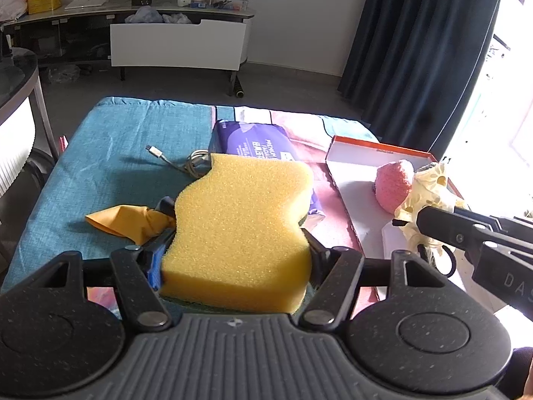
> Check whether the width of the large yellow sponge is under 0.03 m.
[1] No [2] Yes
[1] No
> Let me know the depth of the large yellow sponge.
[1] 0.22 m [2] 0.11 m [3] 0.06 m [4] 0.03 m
[2] 0.11 m
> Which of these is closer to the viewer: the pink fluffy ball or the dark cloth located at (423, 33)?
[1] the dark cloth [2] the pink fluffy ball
[2] the pink fluffy ball
